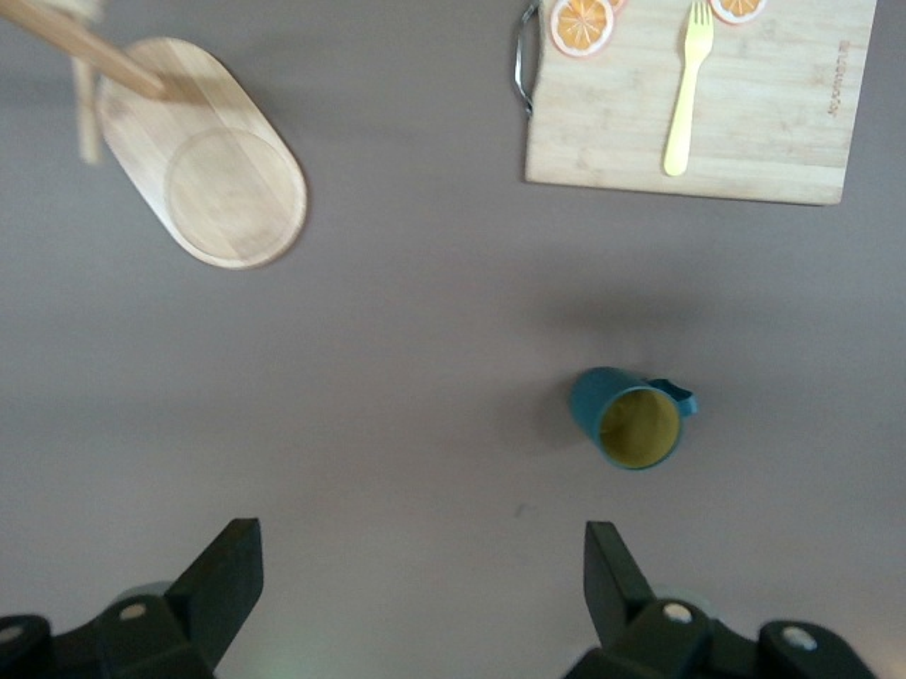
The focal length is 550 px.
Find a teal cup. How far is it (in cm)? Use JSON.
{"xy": [630, 413], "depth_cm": 57.1}
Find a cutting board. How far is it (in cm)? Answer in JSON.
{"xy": [782, 74], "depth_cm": 53.4}
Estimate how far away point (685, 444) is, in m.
0.613
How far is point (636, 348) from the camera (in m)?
0.588
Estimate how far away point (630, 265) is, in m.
0.572
